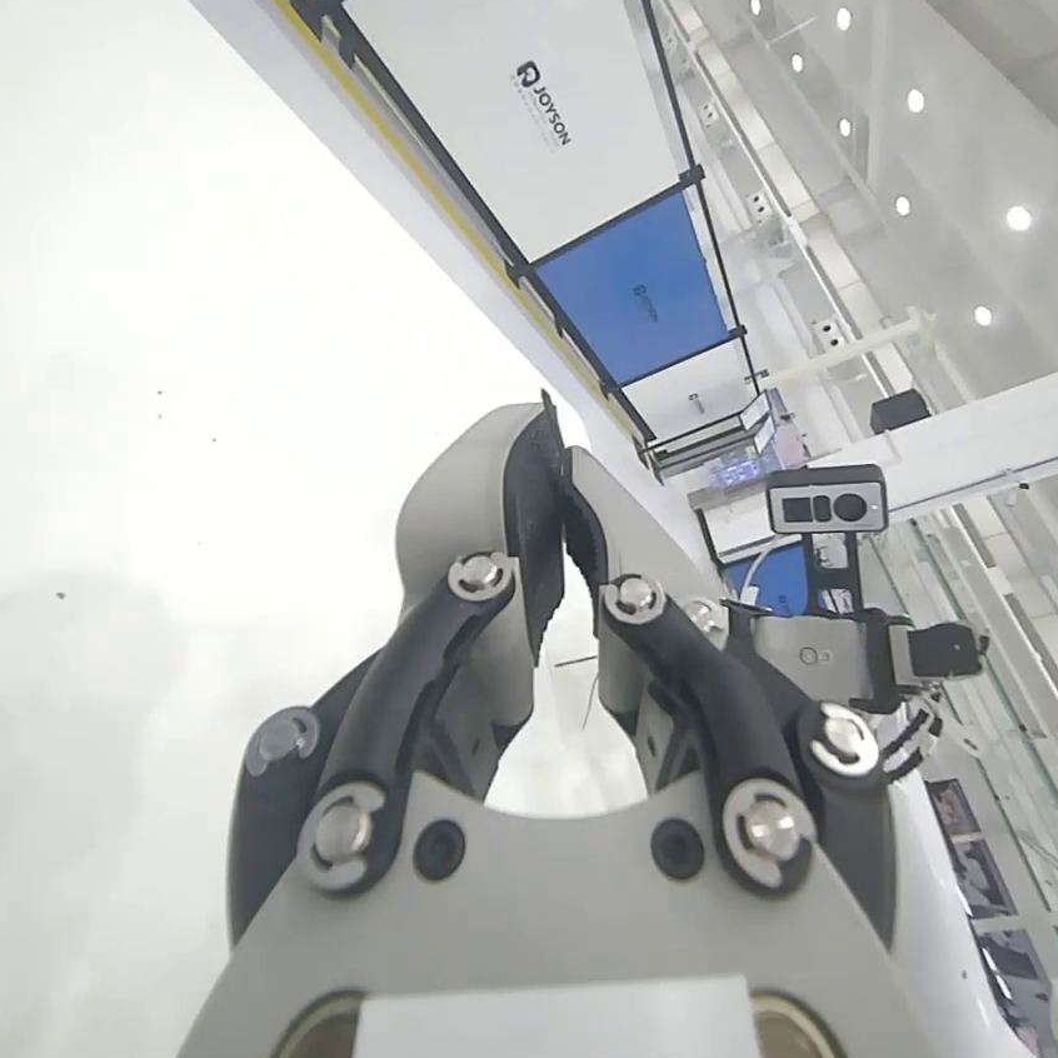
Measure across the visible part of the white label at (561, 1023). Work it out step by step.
True span: about 3.3 cm
Endpoints: (358, 1023), (753, 1023)
Span in pixels = 753 - 358 = 395 px
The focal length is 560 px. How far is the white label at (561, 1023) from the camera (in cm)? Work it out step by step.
Distance from the camera = focal length * true span / span in pixels = 560 * 3.3 / 395 = 4.7 cm
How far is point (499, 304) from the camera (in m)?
2.63
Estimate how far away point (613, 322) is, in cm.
334.5
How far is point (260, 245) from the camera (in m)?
0.33
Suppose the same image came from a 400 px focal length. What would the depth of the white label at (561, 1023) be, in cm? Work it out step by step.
Distance from the camera = focal length * true span / span in pixels = 400 * 3.3 / 395 = 3.3 cm
